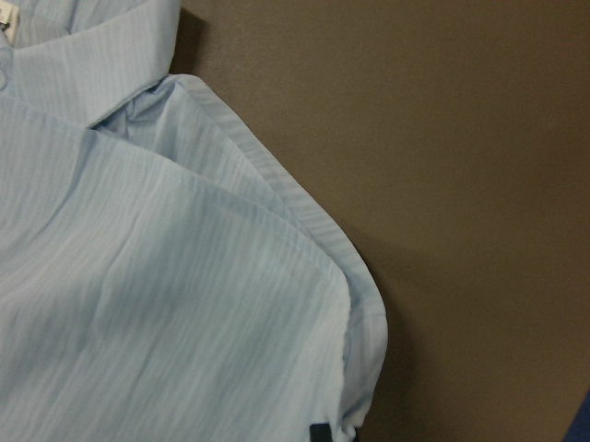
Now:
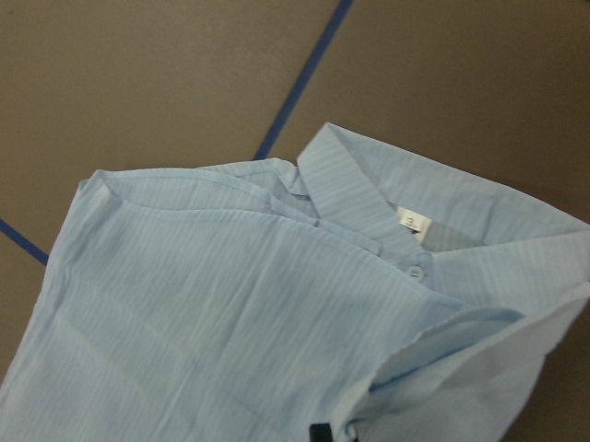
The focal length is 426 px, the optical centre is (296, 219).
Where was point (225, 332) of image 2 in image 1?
out of view
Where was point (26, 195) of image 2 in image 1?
out of view
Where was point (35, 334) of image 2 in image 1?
out of view
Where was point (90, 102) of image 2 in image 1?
out of view
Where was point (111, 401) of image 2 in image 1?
out of view
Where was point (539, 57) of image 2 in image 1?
out of view
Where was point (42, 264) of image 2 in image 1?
out of view
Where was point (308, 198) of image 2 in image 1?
out of view
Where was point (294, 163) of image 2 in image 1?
out of view
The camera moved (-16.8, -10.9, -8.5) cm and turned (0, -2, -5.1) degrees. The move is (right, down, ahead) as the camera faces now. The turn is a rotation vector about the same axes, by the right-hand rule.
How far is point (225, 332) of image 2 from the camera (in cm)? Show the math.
Same point in image 1: out of view, so can't triangulate
Estimated depth ≈ 33.8 cm
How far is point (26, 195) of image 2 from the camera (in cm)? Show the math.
Same point in image 1: out of view, so can't triangulate
Estimated depth ≈ 40.9 cm
